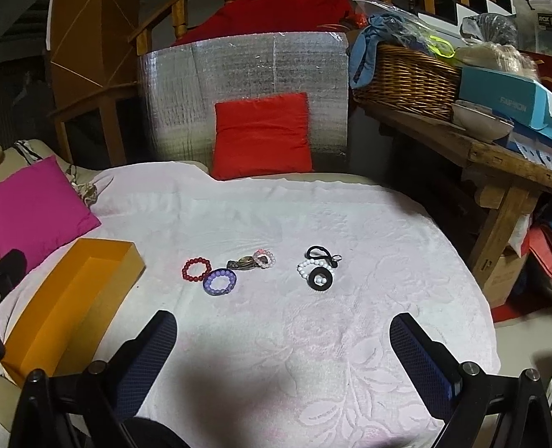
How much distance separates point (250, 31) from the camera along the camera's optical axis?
0.907m

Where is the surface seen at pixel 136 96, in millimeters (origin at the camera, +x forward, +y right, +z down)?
(1064, -715, -665)

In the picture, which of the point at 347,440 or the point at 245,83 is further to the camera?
the point at 245,83

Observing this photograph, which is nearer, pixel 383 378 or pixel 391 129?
pixel 383 378

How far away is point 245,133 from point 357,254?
0.749 m

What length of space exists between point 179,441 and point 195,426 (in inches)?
1.26

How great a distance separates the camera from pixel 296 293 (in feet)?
1.380

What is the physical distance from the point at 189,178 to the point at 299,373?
71.7 centimetres

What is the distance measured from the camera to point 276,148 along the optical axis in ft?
3.303

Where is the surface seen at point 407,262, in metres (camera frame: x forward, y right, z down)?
(0.468, 0.266, 0.076)

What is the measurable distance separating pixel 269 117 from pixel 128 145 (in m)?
0.698

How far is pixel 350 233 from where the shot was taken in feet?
1.845

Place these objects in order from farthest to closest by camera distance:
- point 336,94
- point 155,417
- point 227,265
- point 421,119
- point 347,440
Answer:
1. point 336,94
2. point 421,119
3. point 227,265
4. point 155,417
5. point 347,440

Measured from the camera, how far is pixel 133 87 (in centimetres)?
102.3

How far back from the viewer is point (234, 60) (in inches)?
38.73

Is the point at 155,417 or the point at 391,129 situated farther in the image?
the point at 391,129

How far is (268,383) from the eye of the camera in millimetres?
291

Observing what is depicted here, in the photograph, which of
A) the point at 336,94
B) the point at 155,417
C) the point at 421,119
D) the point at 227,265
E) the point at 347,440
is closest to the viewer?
the point at 347,440

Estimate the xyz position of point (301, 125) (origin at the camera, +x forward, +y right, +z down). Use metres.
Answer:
(1.043, 0.109, -0.423)

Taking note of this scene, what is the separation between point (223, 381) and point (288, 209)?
1.522 ft

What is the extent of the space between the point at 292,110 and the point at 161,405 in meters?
1.100

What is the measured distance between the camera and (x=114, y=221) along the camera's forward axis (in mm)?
709

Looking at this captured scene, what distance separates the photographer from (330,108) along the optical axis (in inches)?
42.67
